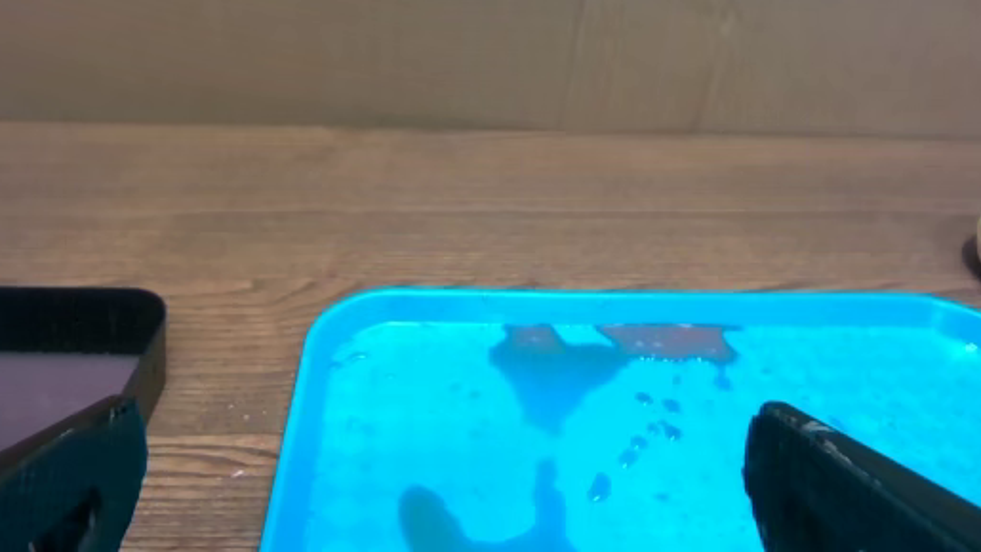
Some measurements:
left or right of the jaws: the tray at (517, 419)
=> Right.
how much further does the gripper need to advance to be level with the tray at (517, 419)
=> Approximately 16 centimeters.
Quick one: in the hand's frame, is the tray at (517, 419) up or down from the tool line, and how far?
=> Down: 15 centimeters.
